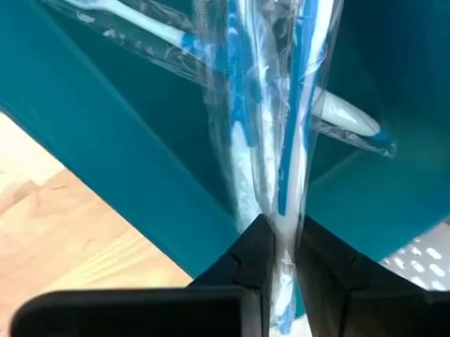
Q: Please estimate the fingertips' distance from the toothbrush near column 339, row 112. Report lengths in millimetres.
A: 75
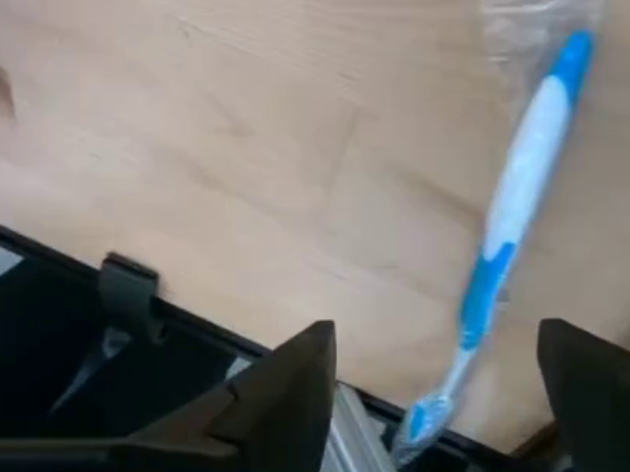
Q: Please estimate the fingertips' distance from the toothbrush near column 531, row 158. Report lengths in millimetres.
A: 70
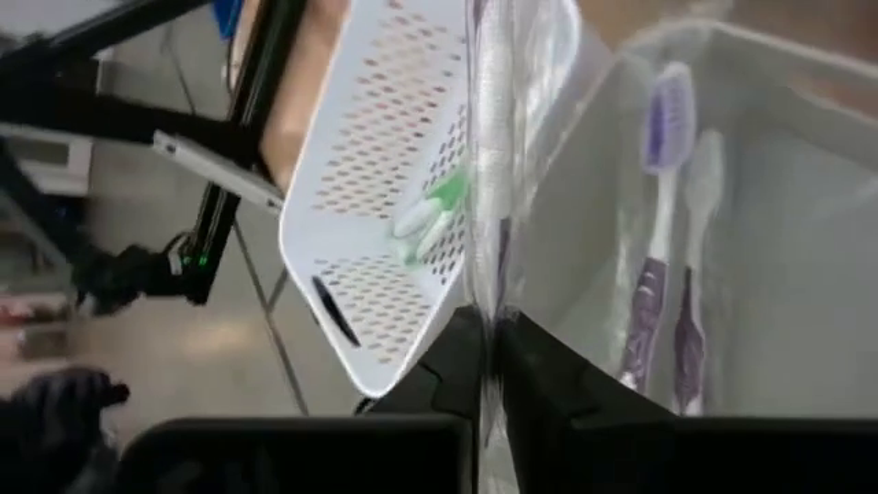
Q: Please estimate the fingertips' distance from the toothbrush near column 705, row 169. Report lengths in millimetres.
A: 138
